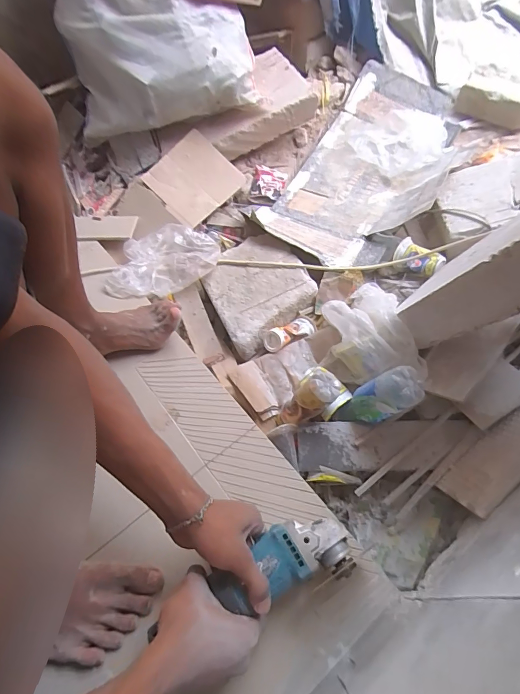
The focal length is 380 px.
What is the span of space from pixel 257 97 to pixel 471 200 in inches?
21.14

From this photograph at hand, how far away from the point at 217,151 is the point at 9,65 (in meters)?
0.676

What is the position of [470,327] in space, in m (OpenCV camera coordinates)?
(0.277, -0.026, 0.497)

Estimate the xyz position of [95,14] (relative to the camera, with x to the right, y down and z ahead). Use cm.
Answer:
(-34.8, -70.3, 80.0)

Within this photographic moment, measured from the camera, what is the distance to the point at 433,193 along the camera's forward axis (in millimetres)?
772

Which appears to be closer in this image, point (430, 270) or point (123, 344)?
point (123, 344)

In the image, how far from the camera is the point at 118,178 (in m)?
0.986

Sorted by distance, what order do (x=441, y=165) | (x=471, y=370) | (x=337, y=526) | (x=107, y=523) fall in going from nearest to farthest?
(x=337, y=526) < (x=107, y=523) < (x=471, y=370) < (x=441, y=165)

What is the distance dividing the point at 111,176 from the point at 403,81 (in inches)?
32.11

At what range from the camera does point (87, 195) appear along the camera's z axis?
40.34 inches

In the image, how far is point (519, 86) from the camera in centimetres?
92.3

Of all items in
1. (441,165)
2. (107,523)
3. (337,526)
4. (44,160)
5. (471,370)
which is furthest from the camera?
(441,165)

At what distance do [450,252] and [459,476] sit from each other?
0.403 meters

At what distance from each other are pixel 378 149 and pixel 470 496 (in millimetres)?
856

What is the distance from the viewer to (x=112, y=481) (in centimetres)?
55.0

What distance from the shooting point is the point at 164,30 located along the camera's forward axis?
2.663 ft

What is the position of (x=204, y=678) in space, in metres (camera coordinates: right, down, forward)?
(-0.053, 0.319, 0.364)

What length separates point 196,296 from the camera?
80.1 cm

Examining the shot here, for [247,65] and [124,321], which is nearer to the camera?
[124,321]

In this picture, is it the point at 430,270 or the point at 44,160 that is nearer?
the point at 44,160

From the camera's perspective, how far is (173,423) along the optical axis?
0.629 meters

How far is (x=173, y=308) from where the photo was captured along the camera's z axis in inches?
26.32

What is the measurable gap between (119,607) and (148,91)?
0.970m
